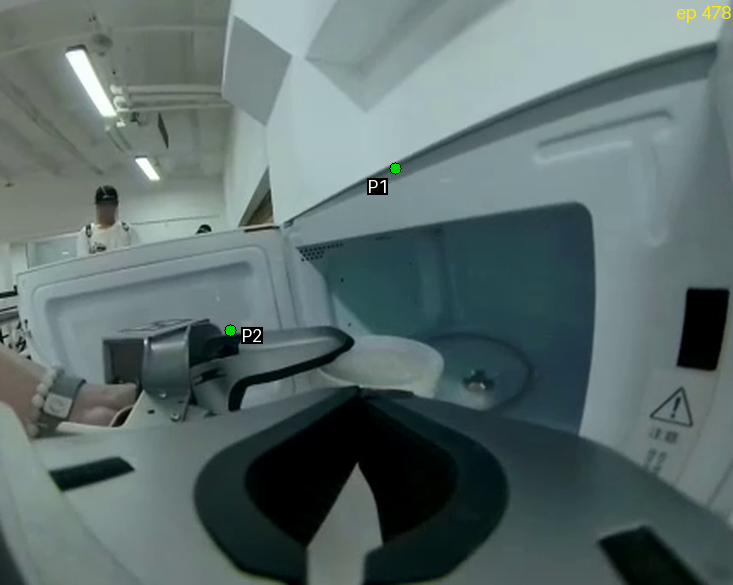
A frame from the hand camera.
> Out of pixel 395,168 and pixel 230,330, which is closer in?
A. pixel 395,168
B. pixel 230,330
A
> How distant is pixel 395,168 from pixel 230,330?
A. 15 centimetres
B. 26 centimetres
B
